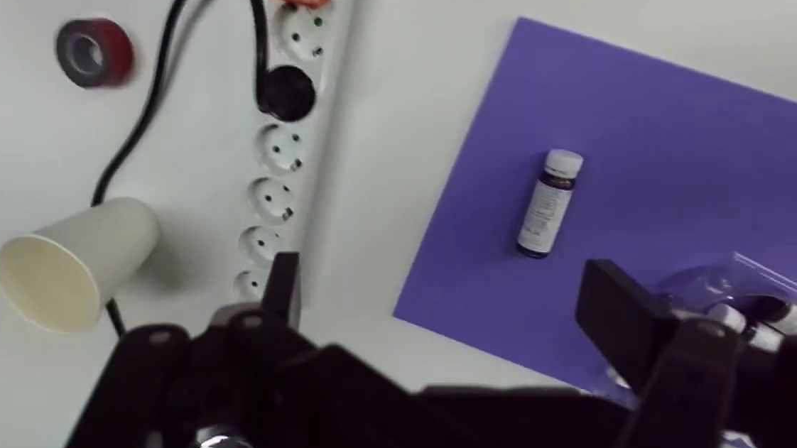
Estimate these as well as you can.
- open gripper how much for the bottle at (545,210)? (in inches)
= 1.0
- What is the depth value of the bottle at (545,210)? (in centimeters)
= 36.3
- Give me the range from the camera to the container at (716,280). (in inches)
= 15.0
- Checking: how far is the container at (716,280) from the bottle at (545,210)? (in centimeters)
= 14.1
